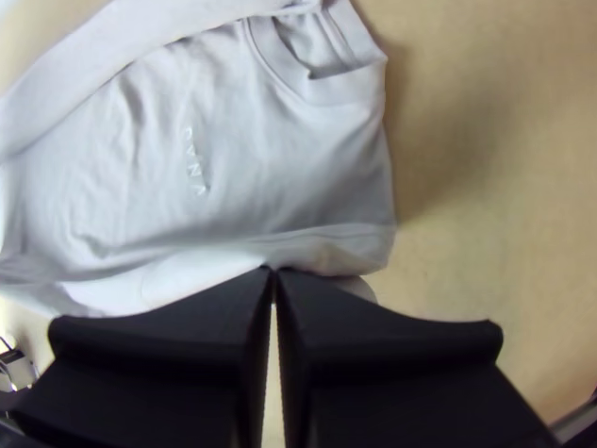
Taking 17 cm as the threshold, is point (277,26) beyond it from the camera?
Yep
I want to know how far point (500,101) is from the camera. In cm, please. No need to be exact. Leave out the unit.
18
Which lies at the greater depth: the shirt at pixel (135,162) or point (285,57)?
shirt at pixel (135,162)
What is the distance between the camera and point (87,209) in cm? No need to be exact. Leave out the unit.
29
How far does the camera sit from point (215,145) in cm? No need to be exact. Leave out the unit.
24
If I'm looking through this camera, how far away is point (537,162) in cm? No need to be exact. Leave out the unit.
18
